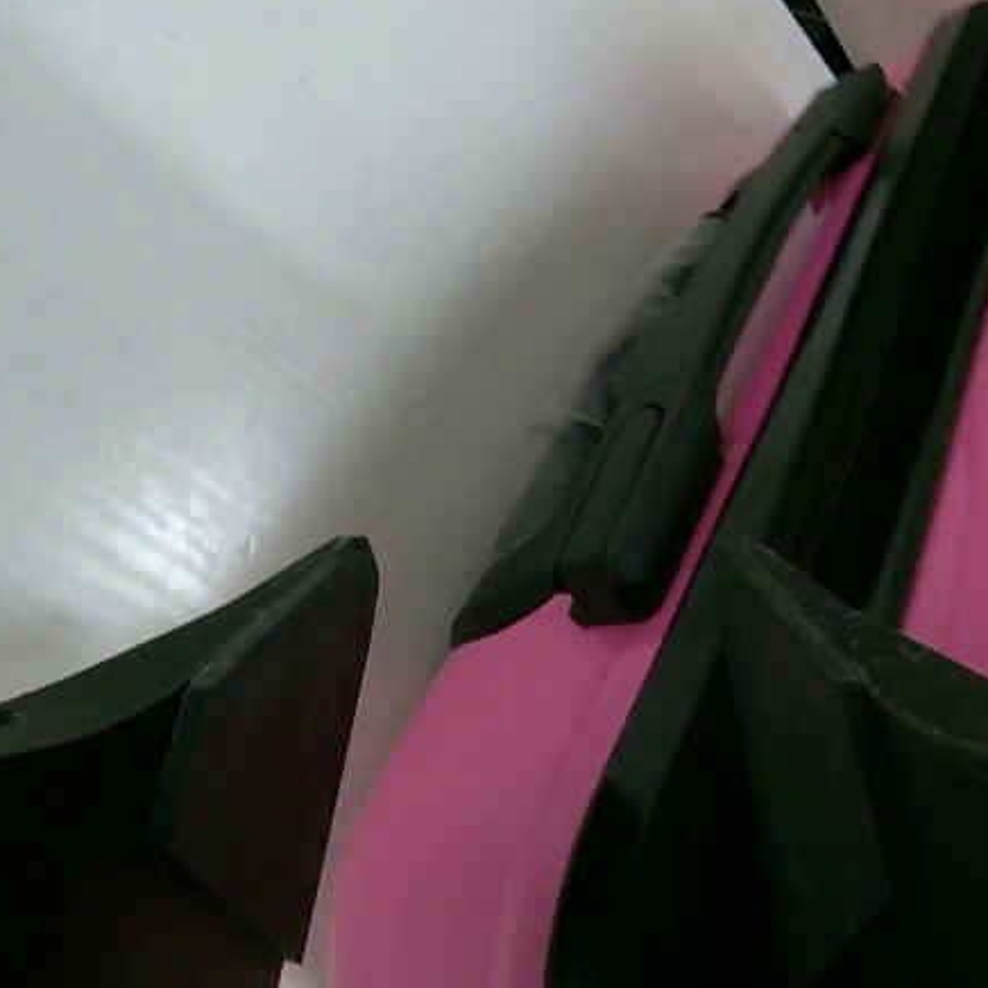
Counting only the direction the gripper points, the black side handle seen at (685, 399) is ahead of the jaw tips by 0.048 meters.
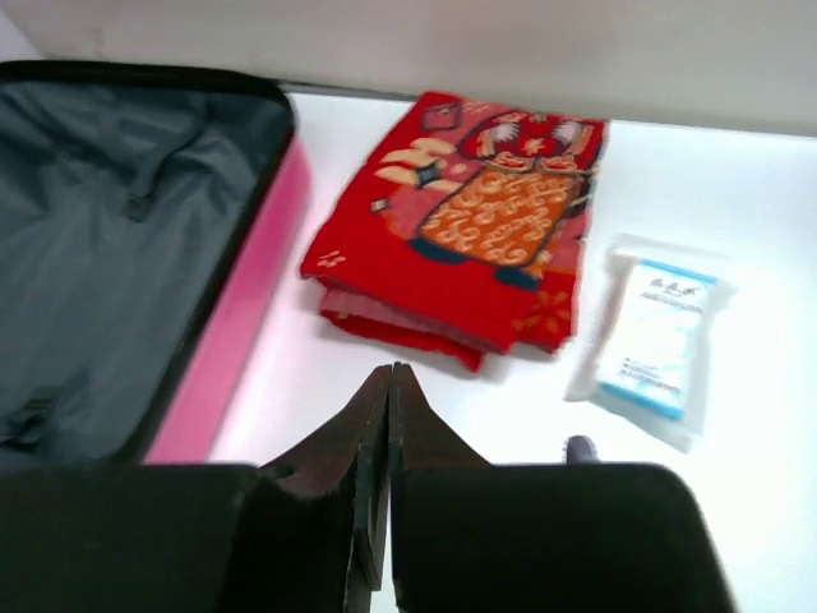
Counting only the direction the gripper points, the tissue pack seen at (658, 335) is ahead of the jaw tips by 0.157 meters.
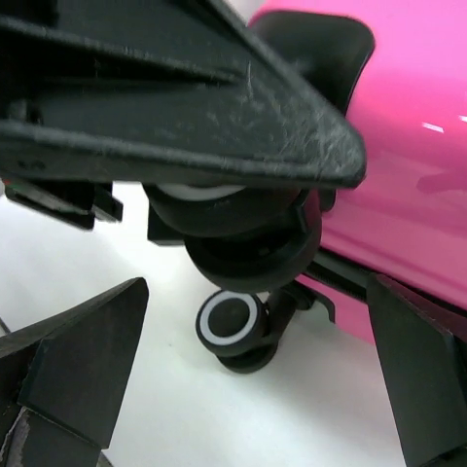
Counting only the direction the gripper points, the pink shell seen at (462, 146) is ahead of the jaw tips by 0.028 meters.
